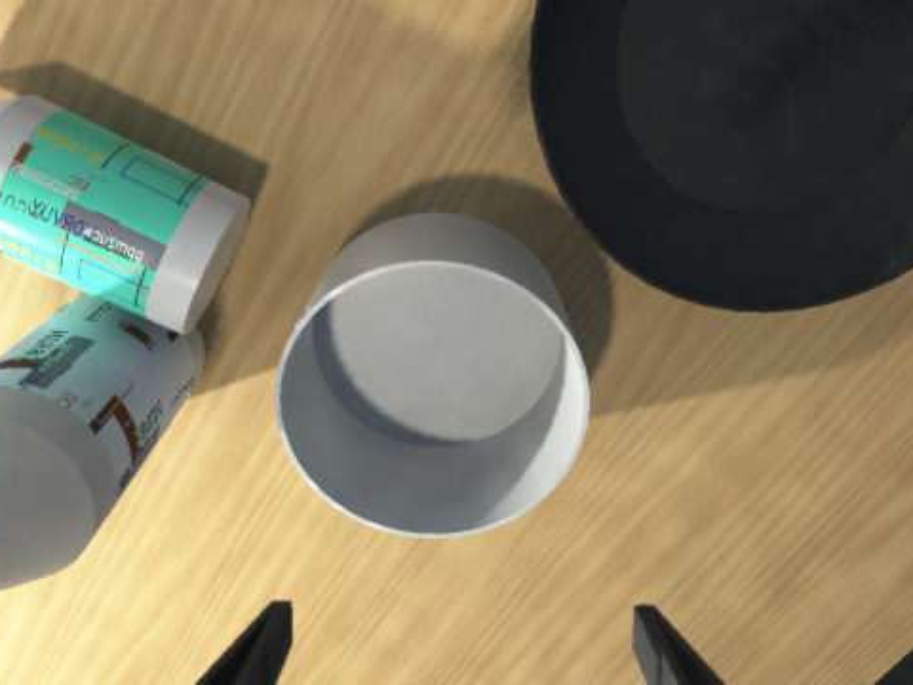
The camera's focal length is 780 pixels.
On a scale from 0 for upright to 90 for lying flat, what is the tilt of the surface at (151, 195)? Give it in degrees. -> 39°
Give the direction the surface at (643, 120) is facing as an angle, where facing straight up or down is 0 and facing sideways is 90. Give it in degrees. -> 0°
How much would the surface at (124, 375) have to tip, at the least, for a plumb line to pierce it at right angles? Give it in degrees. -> 90°
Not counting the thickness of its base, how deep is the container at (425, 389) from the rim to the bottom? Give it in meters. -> 0.066 m
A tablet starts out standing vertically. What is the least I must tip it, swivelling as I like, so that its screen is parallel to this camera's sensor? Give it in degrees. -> 66°
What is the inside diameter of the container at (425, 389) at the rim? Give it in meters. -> 0.115 m
